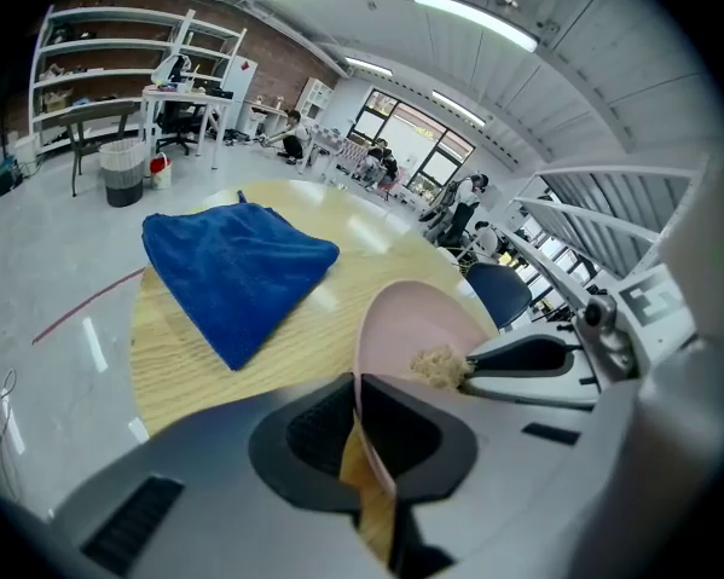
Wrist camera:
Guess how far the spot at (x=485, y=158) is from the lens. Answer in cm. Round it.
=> approximately 361cm
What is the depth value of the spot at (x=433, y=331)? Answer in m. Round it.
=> approximately 0.19m
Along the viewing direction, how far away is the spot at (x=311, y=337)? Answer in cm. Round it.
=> approximately 14cm
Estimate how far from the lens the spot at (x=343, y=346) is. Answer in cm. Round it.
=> approximately 15cm
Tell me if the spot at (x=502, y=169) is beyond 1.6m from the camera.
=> yes
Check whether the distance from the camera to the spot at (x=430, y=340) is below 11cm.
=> no
